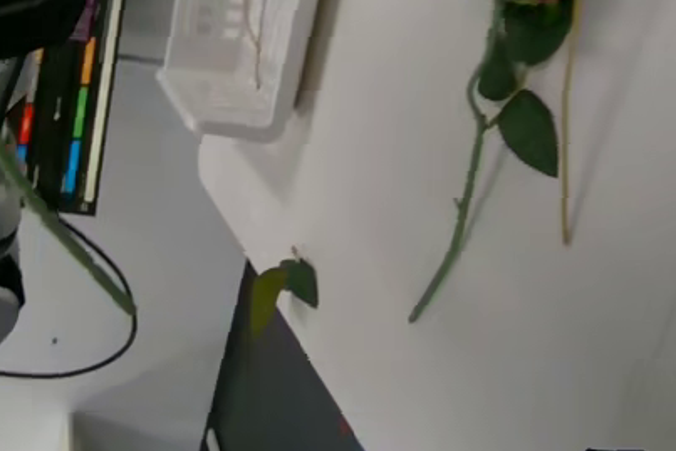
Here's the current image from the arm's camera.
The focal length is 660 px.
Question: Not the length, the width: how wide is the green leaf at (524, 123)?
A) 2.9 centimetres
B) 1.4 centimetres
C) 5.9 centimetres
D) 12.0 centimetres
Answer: A

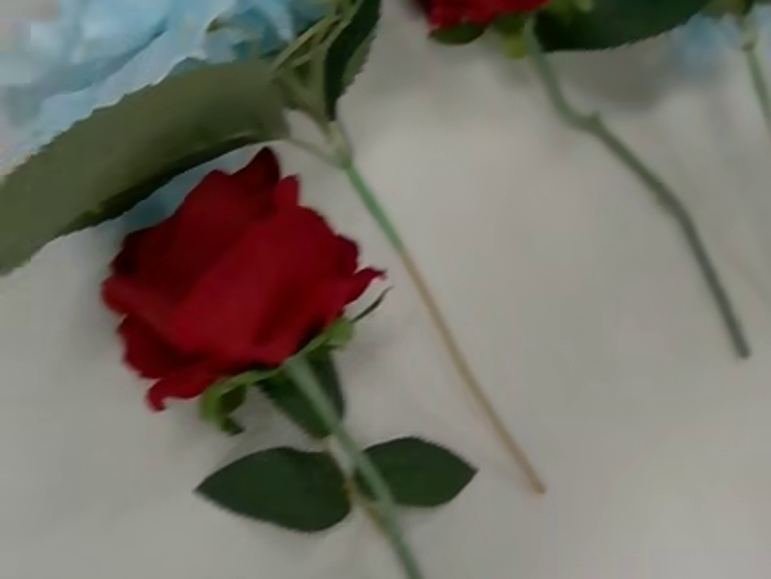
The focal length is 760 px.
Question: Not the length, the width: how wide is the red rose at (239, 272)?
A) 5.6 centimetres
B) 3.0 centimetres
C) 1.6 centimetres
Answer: A

